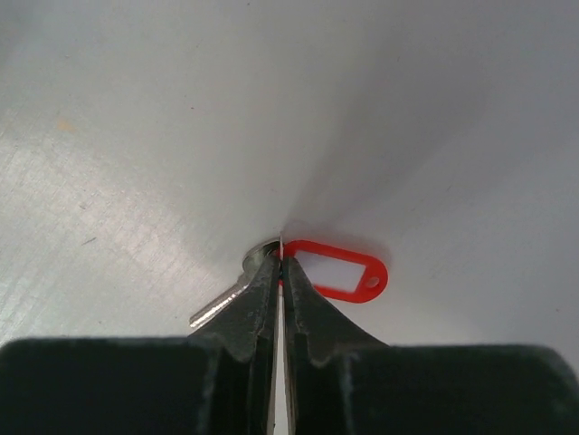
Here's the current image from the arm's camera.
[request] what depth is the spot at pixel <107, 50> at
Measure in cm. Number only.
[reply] 11.8
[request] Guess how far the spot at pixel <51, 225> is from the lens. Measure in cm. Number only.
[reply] 13.6
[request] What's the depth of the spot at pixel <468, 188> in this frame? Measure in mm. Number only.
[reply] 155
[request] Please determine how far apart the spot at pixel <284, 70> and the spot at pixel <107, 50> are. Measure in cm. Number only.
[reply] 5.6
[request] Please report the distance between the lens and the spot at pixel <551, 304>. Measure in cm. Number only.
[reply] 18.7
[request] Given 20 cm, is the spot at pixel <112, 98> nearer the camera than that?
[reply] Yes.
